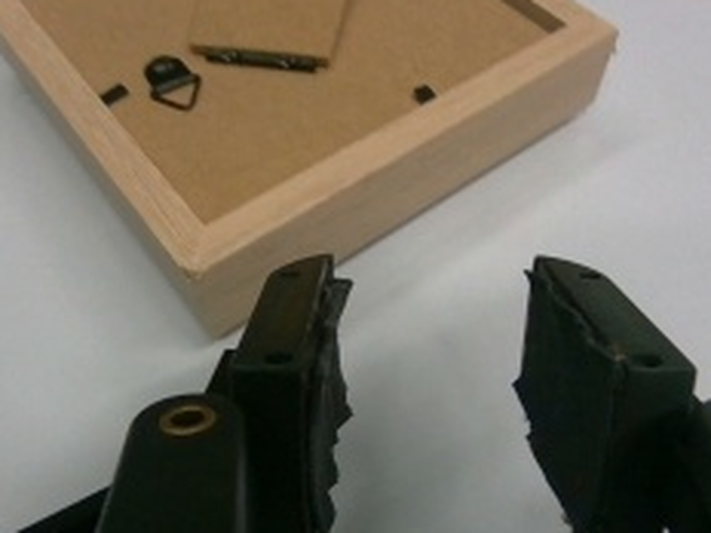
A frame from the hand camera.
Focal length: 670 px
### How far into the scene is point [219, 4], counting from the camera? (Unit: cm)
approximately 17.4 cm

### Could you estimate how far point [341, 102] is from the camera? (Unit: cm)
approximately 15.9 cm

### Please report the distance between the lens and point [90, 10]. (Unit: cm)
approximately 17.8 cm

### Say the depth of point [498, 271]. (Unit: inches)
approximately 6.1 in

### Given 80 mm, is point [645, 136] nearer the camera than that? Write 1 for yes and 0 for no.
0

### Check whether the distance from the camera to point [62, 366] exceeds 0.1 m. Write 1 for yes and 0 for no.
1

